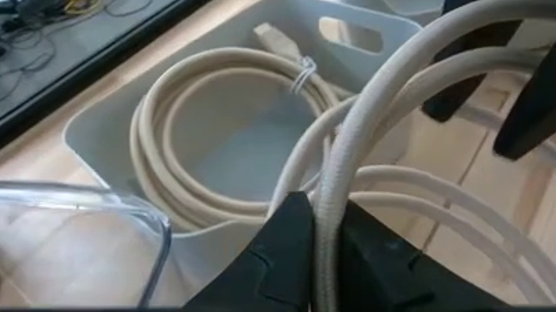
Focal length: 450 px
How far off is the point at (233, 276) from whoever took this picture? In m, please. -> 0.068 m
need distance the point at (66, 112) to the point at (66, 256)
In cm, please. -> 17.9 cm
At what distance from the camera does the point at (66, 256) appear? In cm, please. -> 29.9 cm
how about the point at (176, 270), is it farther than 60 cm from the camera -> No
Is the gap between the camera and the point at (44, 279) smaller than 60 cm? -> Yes
